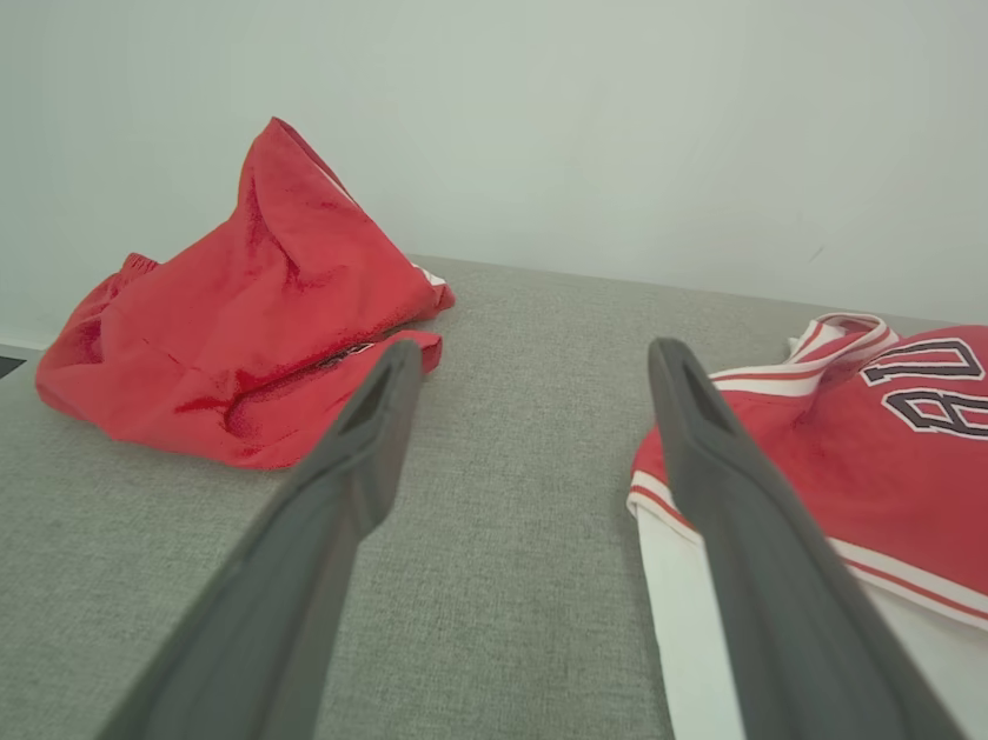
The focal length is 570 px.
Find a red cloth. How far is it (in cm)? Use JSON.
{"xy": [210, 359], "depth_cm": 26.0}
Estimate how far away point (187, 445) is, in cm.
23.9
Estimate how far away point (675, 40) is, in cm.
54.6
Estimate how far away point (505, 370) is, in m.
0.33
